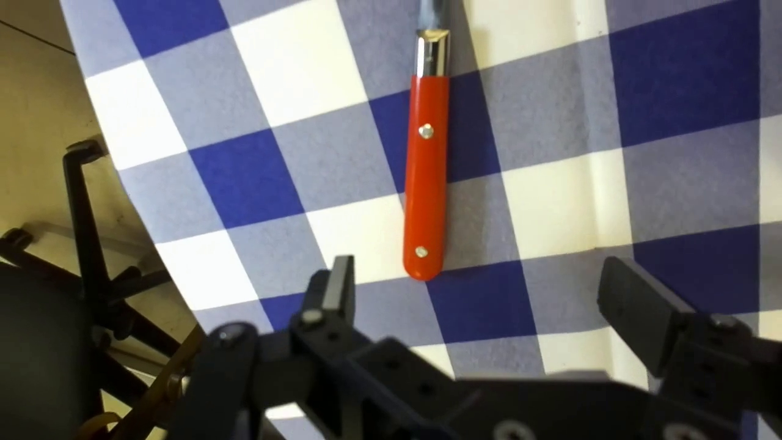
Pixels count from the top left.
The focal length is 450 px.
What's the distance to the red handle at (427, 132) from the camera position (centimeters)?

17 cm

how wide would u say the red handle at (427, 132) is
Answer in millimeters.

16 mm

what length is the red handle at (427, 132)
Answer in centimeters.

9 cm

